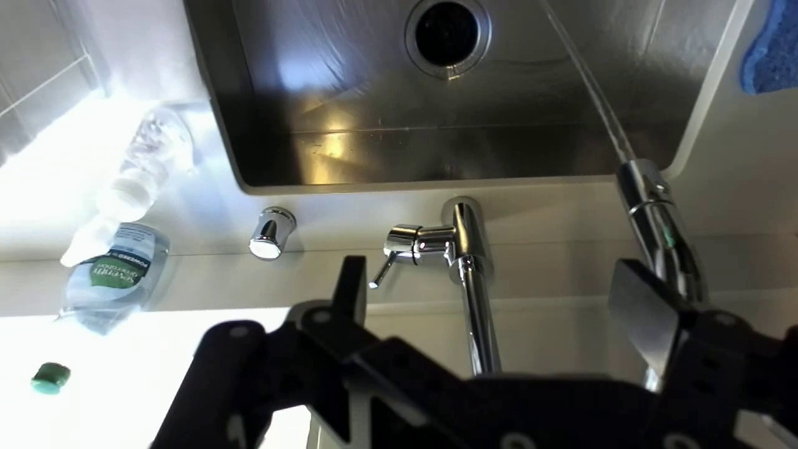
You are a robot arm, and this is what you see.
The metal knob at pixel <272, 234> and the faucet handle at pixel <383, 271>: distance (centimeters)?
Looks like 14.7 centimeters.
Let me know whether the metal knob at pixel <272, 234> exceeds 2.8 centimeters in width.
Yes.
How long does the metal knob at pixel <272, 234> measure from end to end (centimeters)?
I make the metal knob at pixel <272, 234> about 7.1 centimeters.
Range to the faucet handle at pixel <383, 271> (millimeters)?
The faucet handle at pixel <383, 271> sits about 534 millimeters away.
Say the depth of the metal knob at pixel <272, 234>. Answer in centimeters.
Looks like 56.4 centimeters.
